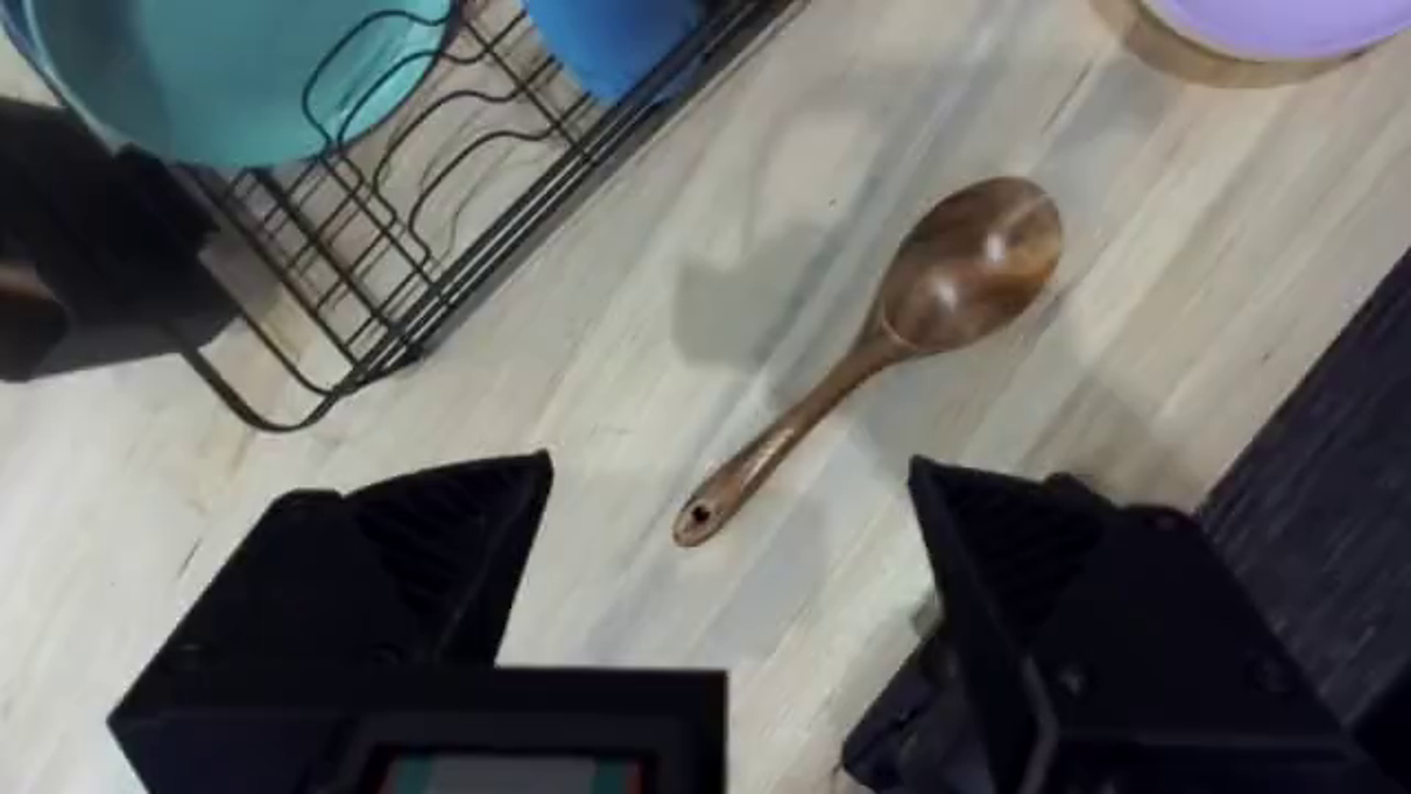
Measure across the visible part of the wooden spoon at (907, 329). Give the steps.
Physical size ≈ 25.6 cm
Endpoints: (692, 545), (1044, 193)
Size in the image = √((1044 − 692)² + (545 − 193)²) = 498 px
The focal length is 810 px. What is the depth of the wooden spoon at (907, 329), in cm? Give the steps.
Distance = focal length × physical size / size in the image = 810 × 25.6 / 498 = 41.6 cm
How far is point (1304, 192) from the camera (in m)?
0.39
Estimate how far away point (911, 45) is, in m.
0.40
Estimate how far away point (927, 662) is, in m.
0.43
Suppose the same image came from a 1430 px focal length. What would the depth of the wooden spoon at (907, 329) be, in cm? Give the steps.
Distance = focal length × physical size / size in the image = 1430 × 25.6 / 498 = 73.5 cm
